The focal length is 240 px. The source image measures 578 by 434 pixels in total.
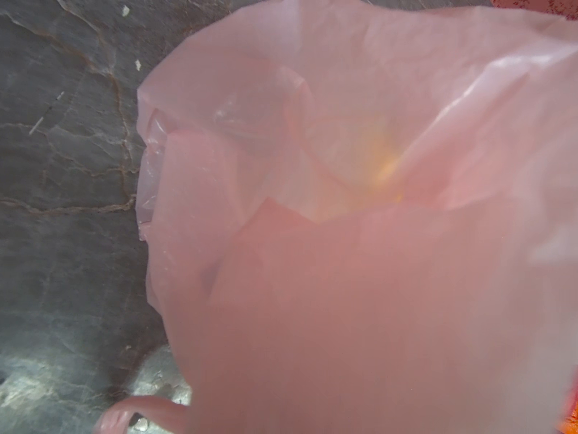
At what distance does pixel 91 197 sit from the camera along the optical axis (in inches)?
4.94

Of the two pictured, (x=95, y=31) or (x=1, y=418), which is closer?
(x=1, y=418)

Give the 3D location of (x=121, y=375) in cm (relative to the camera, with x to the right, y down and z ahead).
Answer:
(-8.6, 7.6, 12.6)

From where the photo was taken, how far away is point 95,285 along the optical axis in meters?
0.12

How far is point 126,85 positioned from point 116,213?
0.220ft

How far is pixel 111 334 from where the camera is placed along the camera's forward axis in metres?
0.12

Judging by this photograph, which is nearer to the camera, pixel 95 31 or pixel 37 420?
pixel 37 420

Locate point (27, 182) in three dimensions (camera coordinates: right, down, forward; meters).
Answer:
(-0.123, -0.015, 0.115)

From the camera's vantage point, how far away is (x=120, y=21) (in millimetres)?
137

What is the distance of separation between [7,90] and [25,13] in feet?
0.12

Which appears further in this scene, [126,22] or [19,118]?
[126,22]

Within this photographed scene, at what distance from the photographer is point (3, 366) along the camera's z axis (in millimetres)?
107

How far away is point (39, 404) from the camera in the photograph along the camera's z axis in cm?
11.1

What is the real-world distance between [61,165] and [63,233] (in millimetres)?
32

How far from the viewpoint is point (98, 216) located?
126 millimetres

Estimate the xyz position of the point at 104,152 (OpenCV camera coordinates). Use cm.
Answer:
(-9.8, -3.2, 12.9)

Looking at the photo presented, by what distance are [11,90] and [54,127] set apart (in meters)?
0.02

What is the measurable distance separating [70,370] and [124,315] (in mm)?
29

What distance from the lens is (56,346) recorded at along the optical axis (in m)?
0.12

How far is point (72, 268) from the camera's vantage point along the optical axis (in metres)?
0.12
